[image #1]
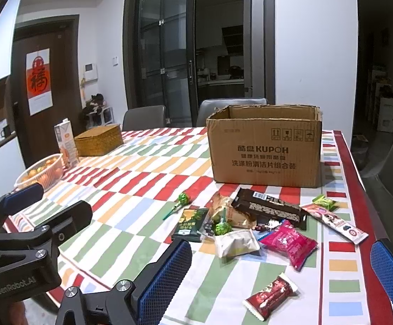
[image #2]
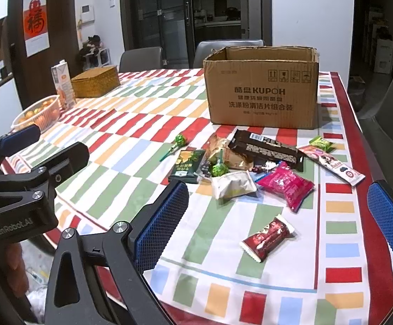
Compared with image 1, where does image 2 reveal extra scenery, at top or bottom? Bottom
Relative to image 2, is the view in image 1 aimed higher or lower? Higher
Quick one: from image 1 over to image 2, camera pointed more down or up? Down
